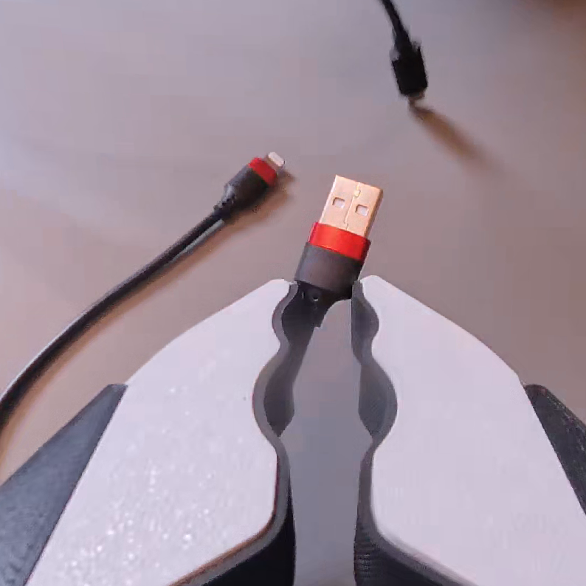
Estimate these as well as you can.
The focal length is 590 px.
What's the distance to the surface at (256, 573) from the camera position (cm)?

About 6.8 cm.

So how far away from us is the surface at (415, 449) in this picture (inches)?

Maybe 3.2 in.

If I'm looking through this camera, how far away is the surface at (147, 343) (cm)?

Roughly 17.7 cm.

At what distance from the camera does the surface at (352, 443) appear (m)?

Close to 0.173 m.

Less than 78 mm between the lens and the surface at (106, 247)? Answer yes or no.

no

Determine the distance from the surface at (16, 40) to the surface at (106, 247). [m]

0.091 m

